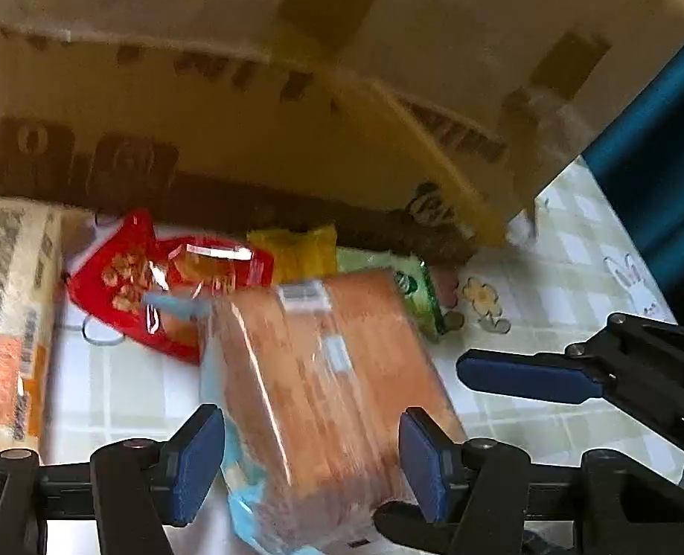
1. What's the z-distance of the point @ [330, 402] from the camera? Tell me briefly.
Around 5.6 in.
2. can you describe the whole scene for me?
a few wrapped packages sit on a pale checked tablecloth with little cartoon prints, in front of a big brown cardboard box. the nearest one is brownish and wrapped in clear plastic, with red, yellow and green packets behind it. black gripper fingers with dark blue pads reach in from the bottom and right.
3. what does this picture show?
a gripper's fingers around a plastic-wrapped brown package on a checked tablecloth, with some colourful packets and a cardboard box behind it.
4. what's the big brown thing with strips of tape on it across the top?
a cardboard box
